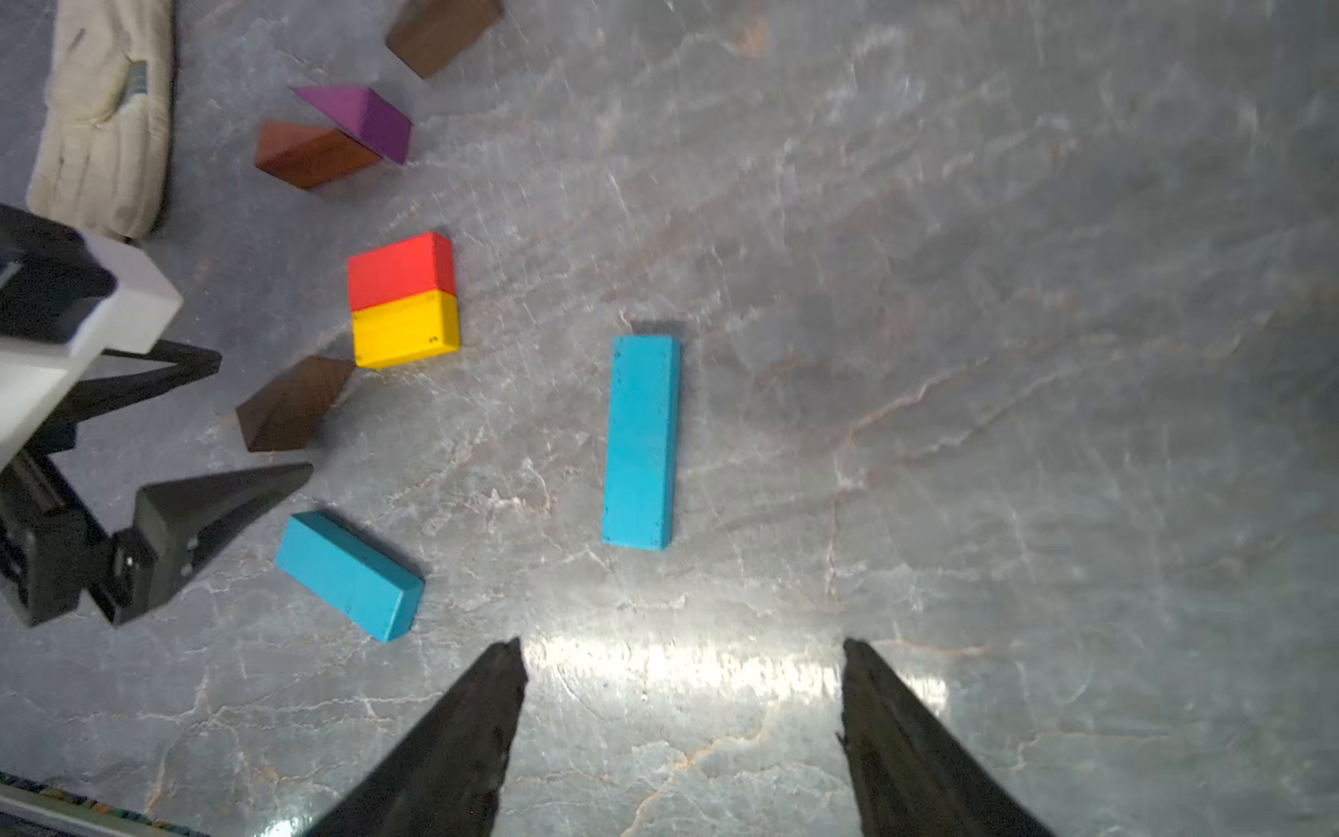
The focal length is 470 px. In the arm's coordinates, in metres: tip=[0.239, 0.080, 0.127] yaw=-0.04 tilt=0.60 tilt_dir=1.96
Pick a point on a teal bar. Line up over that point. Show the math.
Teal bar: at (642, 442)
Spot straight below the gripper: (746, 553)
Gap right in the image ≈ -0.045 m
Gap up in the image ≈ 0.046 m
Image right, in the arm's axes = (cos(yaw), sin(yaw)) = (cos(-0.04), sin(-0.04)) = (0.999, -0.040)
Image up, in the arm's axes = (-sin(yaw), cos(yaw)) = (0.040, 0.999)
Move = gap right × image right + gap up × image up = -0.045 × (0.999, -0.040) + 0.046 × (0.040, 0.999) = (-0.043, 0.048) m
Goal = tip + move = (0.239, 0.080) + (-0.043, 0.048) = (0.196, 0.128) m
Length of the move = √((-0.043)² + 0.048²) = 0.064 m
Lined up before moving (within 0.02 m)? 0.064 ≥ 0.02, so no
